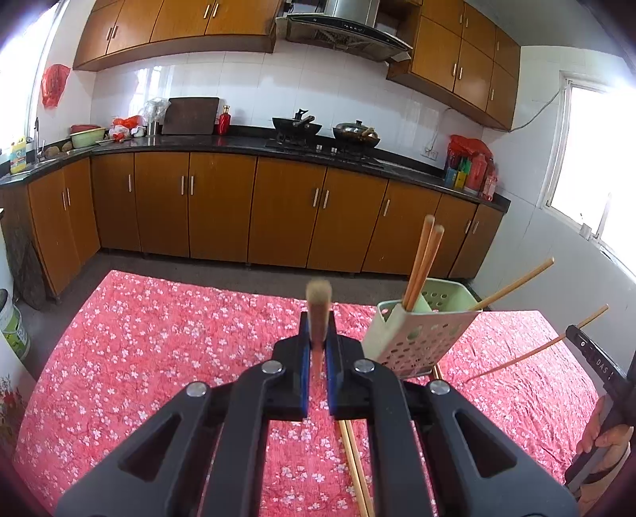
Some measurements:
**Question:** As seen in the photo, which lies farther from the camera: the surface at (136, 245) or the red tablecloth at (158, 338)?
**Answer:** surface at (136, 245)

**Question:** Depth reading at the surface at (348, 278)? [m] Just the number.
**Answer:** 1.70

**Question:** Find the distance between the surface at (424, 371) and the camera. [m] Just the number.
**Answer:** 0.33

